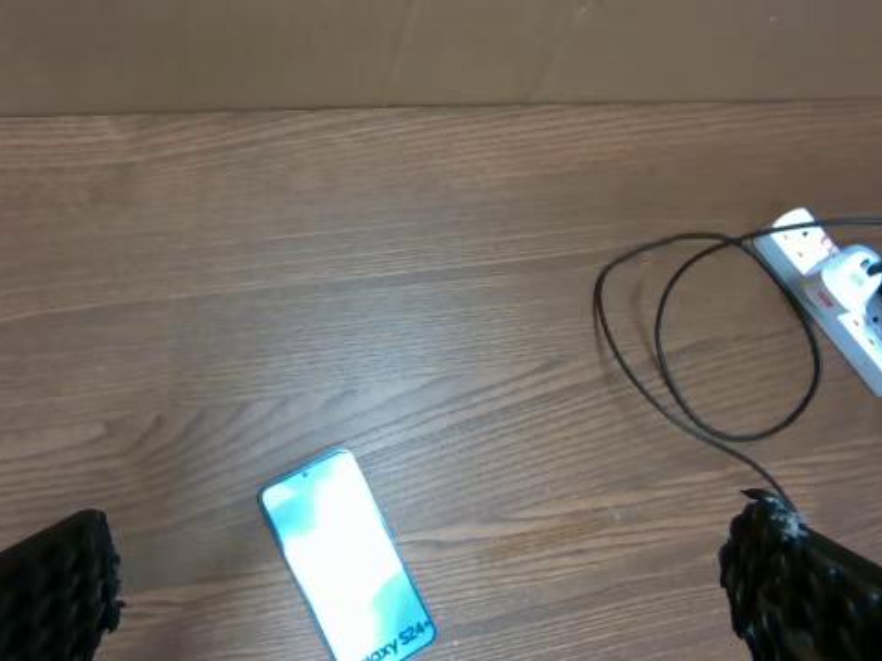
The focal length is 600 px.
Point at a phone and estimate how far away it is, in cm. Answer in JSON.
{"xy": [372, 616], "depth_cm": 43.7}
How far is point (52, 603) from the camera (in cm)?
7.0
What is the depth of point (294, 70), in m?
0.490
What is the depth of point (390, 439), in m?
0.479
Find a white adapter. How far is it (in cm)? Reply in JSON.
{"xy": [820, 268], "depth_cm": 56.2}
